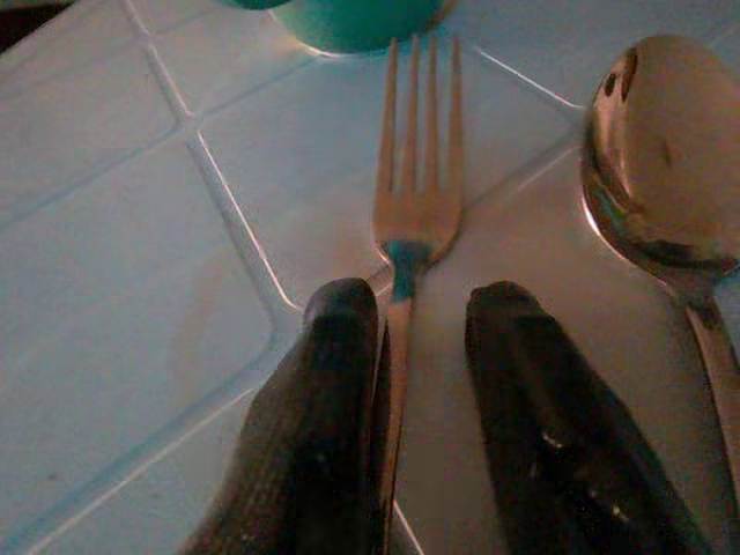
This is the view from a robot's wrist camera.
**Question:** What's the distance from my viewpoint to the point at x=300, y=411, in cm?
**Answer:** around 6.2 centimetres

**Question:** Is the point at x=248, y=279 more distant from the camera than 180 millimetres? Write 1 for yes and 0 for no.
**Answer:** 0

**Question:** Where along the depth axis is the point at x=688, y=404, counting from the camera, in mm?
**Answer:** around 89 millimetres

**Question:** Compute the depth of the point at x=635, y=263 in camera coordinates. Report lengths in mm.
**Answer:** around 106 millimetres

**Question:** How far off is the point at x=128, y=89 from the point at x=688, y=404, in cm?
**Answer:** around 20.6 centimetres

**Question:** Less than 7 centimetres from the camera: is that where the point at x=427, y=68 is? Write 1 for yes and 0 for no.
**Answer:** 0

